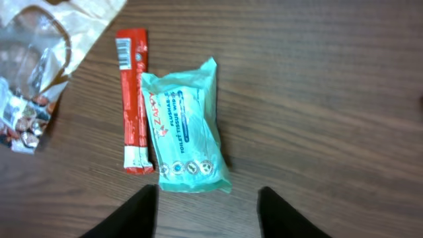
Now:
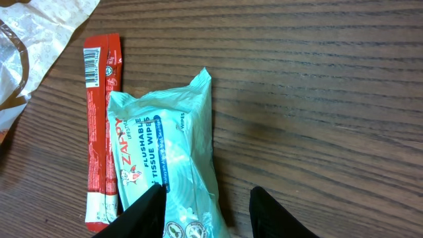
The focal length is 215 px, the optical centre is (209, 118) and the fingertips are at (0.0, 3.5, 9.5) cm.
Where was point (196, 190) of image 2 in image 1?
[206, 140]
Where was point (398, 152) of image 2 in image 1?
[335, 115]
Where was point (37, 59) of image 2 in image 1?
[77, 46]
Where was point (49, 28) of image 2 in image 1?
[88, 22]
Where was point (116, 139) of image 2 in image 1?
[150, 107]
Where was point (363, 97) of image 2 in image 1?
[316, 80]
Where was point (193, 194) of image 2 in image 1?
[205, 143]
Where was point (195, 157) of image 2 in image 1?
[206, 119]
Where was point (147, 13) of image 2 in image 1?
[166, 12]
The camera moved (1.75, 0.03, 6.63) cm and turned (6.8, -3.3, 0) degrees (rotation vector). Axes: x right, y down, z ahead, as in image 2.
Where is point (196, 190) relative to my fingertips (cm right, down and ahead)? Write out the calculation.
Match in image 1: (206, 140)
Lens distortion: small
With the camera's turn undone = (206, 140) rotated by (-6.8, 3.3, 0) degrees = (218, 166)
Parallax in y = 166 − 190 = -24 px
Pixels from centre = 166 − 118 = 48 px
Depth = (focal length × move down − pixels from centre × move ahead) ÷ parallax = (215 × 0.03 − 48 × 6.63) ÷ (-24) = (6.45 − 318.24) ÷ (-24) = -311.79 ÷ (-24) = 13.0 cm
Right of the camera = (x − centre x) × depth ÷ focal length = (196 − 209) × 13.0 ÷ 215 = -0.8 cm
Down from the camera = (y − centre y) × depth ÷ focal length = (190 − 118) × 13.0 ÷ 215 = 4.4 cm
From the fingertips = (right, down, depth) − fingertips = (-0.8, 4.4, 13.0) − (0.0, 3.5, 9.5) = (-0.8, 0.9, 3.5) cm
Between the fingers? no
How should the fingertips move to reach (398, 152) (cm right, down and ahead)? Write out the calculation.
Match in image 1: (335, 115)
Lens distortion: small
With the camera's turn undone = (335, 115) rotated by (-6.8, 3.3, 0) degrees = (353, 141)
Parallax in x = 353 − 398 = -45 px
Pixels from centre = 353 − 209 = 144 px
Depth = (focal length × move right − pixels from centre × move ahead) ÷ parallax = (215 × 1.75 − 144 × 6.63) ÷ (-45) = (376.25 − 954.72) ÷ (-45) = -578.47 ÷ (-45) = 12.9 cm
Right of the camera ≈ 11.5 cm
Down from the camera ≈ 2.1 cm
From the fingertips = (right, down, depth) − fingertips = (11.5, 2.1, 12.9) − (0.0, 3.5, 9.5) = (11.5, -1.4, 3.4) cm
Between the fingers? no
